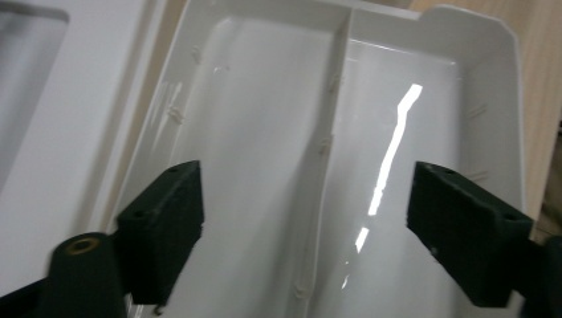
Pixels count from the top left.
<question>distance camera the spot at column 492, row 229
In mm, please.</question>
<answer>68 mm.</answer>
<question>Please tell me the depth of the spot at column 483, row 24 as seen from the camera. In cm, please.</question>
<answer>15.7 cm.</answer>
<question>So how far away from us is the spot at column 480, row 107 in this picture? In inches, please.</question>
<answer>Estimated at 6.4 in.</answer>
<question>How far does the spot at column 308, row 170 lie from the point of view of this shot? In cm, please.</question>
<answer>Approximately 16.1 cm.</answer>
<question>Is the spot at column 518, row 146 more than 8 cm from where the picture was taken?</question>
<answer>Yes.</answer>
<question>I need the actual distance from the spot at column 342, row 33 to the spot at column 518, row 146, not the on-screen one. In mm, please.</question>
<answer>Approximately 114 mm.</answer>
